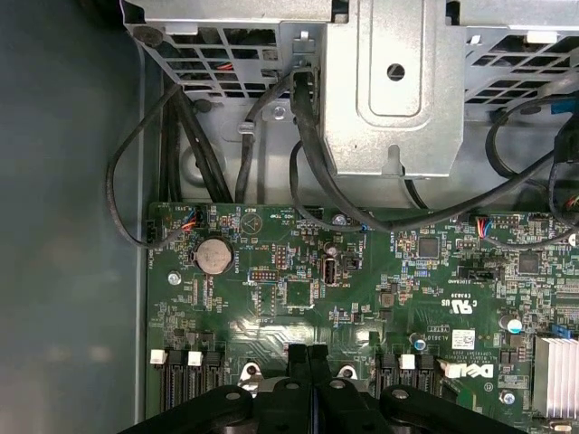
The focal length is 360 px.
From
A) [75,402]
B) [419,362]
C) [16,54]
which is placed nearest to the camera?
[16,54]

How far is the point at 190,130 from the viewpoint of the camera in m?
0.213

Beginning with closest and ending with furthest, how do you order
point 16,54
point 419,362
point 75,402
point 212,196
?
point 16,54
point 75,402
point 419,362
point 212,196

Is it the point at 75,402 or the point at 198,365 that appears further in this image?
the point at 198,365

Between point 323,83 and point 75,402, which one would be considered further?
point 75,402

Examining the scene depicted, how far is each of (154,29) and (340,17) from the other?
0.224ft

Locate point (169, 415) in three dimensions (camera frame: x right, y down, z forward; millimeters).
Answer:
(-32, 52, 95)

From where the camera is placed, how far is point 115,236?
0.581 feet

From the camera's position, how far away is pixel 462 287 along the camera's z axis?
0.206 m

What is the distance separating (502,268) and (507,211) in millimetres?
37

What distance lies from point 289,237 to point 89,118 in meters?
0.115

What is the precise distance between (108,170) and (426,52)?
0.468ft

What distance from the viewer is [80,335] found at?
150mm

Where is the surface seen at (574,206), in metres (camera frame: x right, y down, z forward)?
(0.161, -0.008, 0.200)

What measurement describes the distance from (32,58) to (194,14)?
5.6 centimetres

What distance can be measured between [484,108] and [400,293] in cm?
12.3

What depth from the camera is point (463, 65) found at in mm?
123

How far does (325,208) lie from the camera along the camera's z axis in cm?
20.6

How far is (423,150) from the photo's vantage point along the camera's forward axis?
0.124 metres

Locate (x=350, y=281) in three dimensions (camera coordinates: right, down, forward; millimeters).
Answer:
(36, 35, 207)

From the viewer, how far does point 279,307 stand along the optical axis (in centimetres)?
20.8

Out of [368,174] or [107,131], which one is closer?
[368,174]

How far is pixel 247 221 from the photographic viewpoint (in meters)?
0.207
